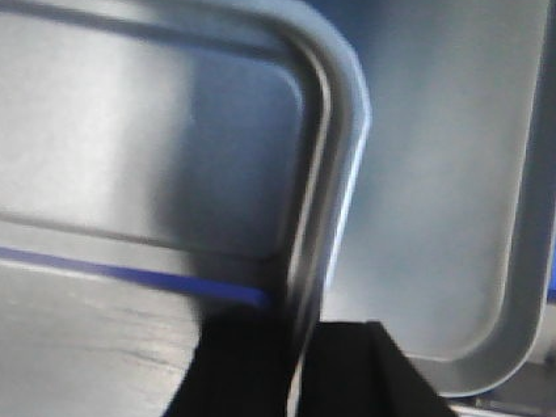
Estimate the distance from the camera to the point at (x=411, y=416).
8.1 cm
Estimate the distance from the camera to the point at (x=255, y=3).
11.0 cm
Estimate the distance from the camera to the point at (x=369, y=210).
23.4 cm
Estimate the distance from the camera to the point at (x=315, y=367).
9.6 cm
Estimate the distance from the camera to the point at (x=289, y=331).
11.5 cm
